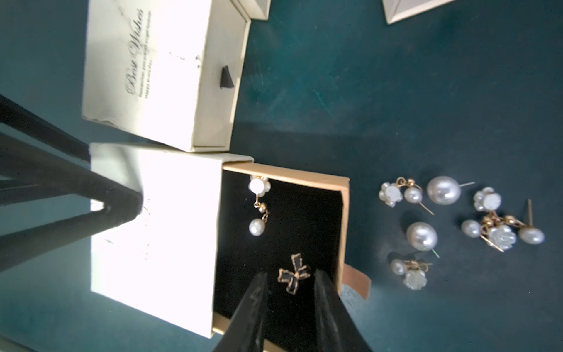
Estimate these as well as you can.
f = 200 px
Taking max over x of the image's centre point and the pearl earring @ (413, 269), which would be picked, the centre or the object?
The object.
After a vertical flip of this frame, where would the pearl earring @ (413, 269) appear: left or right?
Right.
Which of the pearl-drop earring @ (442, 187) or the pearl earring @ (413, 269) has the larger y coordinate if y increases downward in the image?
The pearl earring.
